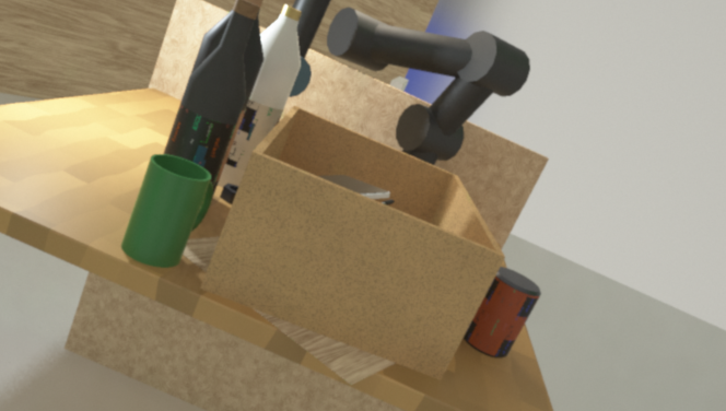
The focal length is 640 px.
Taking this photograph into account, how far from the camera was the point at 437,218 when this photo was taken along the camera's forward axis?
41.99 inches

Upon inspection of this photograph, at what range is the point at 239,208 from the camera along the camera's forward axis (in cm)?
69.7

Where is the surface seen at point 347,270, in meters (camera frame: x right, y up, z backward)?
(-0.018, -0.073, -0.715)

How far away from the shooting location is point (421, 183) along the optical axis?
42.86 inches

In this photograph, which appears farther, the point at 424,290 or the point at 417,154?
the point at 417,154

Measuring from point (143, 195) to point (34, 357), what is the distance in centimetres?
118.6

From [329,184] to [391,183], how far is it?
41.0 centimetres

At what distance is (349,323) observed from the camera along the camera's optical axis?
0.733m

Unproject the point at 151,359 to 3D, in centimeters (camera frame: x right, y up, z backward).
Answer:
(-56.4, -41.0, -171.0)

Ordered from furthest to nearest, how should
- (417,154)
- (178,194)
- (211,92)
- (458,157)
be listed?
(458,157) → (417,154) → (211,92) → (178,194)

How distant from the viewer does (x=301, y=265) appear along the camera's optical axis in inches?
28.11

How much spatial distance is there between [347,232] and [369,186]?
204mm

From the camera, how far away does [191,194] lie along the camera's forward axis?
0.712 m

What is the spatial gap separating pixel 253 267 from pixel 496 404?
33.2 cm

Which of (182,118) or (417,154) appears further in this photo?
(417,154)

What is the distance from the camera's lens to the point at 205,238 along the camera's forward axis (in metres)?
0.854

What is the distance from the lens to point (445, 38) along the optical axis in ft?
4.200

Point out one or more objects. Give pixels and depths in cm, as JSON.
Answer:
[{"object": "mug", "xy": [166, 210], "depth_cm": 70.7}, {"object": "bottle", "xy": [214, 97], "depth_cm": 81.6}, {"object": "can", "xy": [502, 314], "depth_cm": 85.6}]
